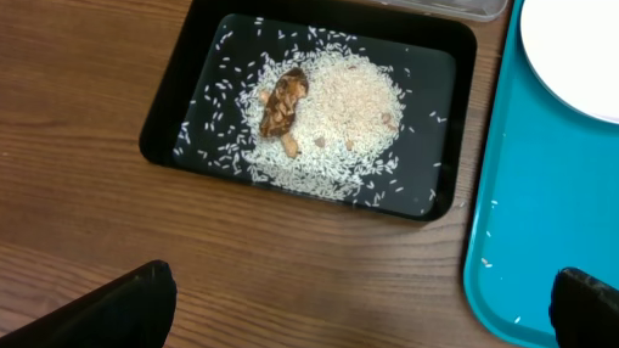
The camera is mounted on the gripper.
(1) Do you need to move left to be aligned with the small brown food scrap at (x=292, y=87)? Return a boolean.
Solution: true
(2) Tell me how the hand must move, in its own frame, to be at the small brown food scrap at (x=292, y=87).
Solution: 6.7cm to the left, 4.2cm down, 28.2cm forward
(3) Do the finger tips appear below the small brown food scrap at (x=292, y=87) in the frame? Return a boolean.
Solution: true
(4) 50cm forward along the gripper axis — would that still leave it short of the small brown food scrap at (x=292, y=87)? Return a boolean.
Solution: false
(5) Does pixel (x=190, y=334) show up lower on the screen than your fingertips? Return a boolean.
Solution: true
